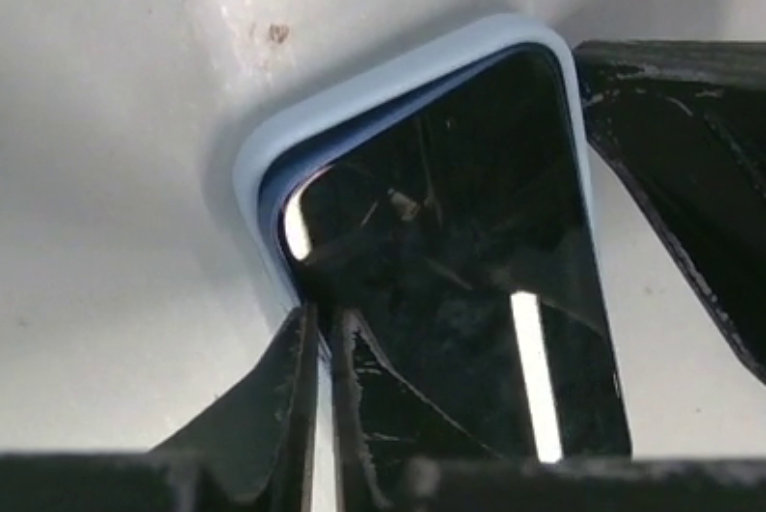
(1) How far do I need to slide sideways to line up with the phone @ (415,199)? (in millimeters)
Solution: Right by 19 millimeters
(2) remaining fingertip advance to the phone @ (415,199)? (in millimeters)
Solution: 21 millimeters
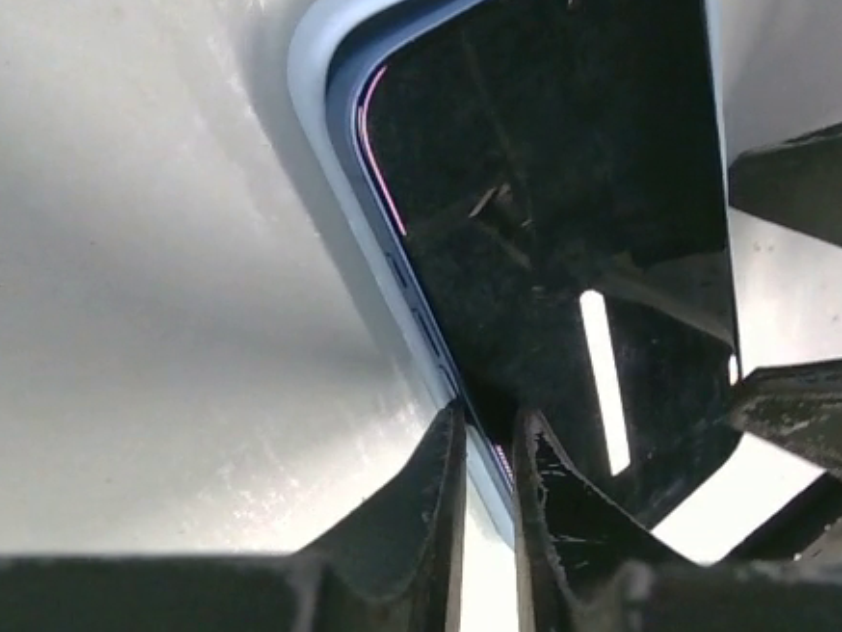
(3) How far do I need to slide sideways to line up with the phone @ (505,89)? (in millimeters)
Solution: Right by 3 millimeters
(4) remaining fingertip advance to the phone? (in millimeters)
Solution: 21 millimeters
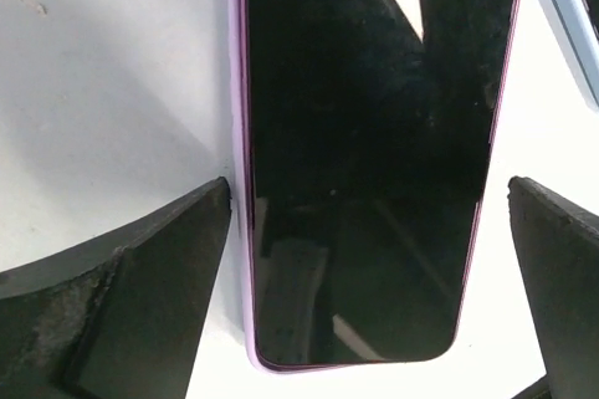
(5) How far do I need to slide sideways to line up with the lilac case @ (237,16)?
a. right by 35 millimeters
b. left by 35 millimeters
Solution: b
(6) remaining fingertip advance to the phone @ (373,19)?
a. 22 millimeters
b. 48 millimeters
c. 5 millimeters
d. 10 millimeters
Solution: a
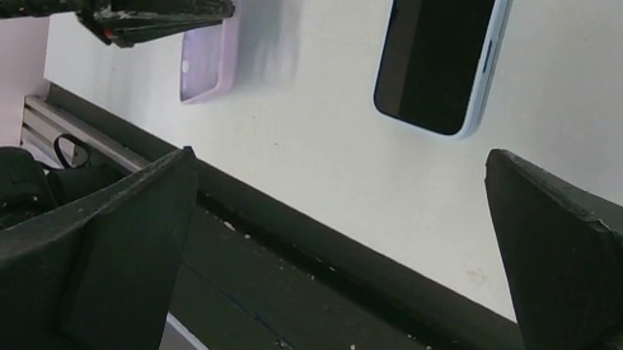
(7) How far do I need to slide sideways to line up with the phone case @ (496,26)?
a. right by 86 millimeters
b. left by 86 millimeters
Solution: a
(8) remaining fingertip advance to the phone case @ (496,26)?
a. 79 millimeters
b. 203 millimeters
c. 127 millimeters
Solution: c
